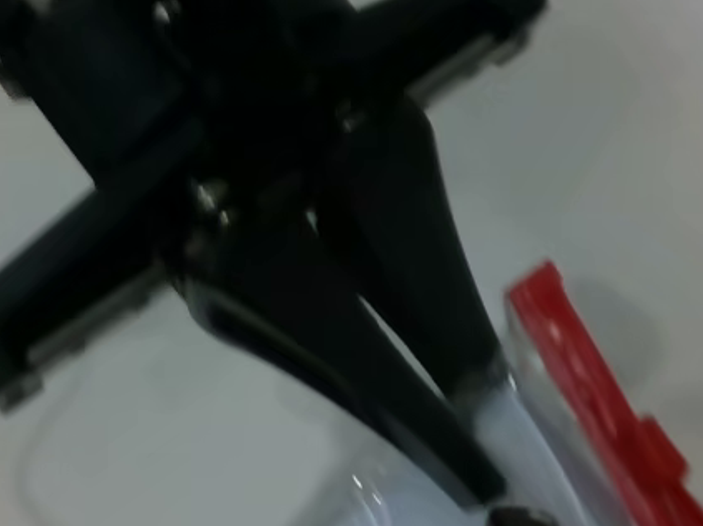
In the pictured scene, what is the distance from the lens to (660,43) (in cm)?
39.3

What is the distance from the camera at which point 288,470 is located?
328 mm

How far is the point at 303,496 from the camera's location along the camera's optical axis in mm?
319

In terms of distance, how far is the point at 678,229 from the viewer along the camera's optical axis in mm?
340

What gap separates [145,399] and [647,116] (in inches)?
8.18

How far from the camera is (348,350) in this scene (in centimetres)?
16.7

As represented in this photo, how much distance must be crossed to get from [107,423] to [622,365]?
18.1cm

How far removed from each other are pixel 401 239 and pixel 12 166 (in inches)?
13.40

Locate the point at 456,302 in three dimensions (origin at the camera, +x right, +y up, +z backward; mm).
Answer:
(19, -7, -184)

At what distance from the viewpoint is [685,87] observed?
0.377m

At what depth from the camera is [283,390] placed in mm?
349

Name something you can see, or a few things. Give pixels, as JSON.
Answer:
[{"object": "zipper", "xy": [629, 457]}]

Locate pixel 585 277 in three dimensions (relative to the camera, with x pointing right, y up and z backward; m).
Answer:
(0.077, -0.005, -0.340)

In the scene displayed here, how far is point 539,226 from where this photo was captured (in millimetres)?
359

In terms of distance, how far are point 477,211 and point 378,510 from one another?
0.120m
